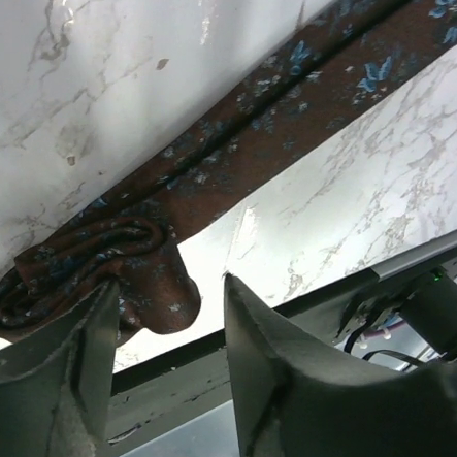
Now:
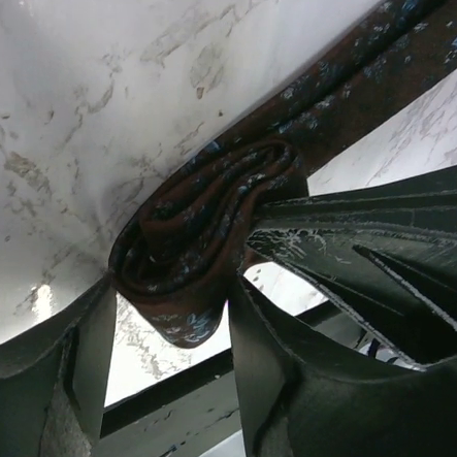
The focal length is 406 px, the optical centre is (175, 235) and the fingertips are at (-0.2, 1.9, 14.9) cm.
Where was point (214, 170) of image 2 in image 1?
[101, 227]
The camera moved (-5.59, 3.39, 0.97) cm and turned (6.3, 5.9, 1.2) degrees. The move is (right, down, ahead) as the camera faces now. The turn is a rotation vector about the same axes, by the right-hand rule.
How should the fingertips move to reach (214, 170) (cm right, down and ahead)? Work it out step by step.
In image 1: (101, 227)
Lens distortion: small
With the camera's turn undone = (101, 227) rotated by (-6.3, -5.9, -1.2) degrees = (57, 274)
Shift in x = 57 − 214 = -157 px
Pixels from centre = 57 − 175 = -118 px
Depth = (focal length × move right − pixels from centre × move ahead) ÷ shift = (406 × (-5.59) − (-118) × 0.97) ÷ (-157) = (-2269.54 − (-114.46)) ÷ (-157) = -2155.08 ÷ (-157) = 13.7 cm
Right of the camera = (x − centre x) × depth ÷ focal length = (214 − 175) × 13.7 ÷ 406 = 1.3 cm
Down from the camera = (y − centre y) × depth ÷ focal length = (170 − 235) × 13.7 ÷ 406 = -2.2 cm
From the fingertips = (right, down, depth) − fingertips = (1.3, -2.2, 13.7) − (-0.2, 1.9, 14.9) = (1.5, -4.1, -1.2) cm
Between the fingers? no
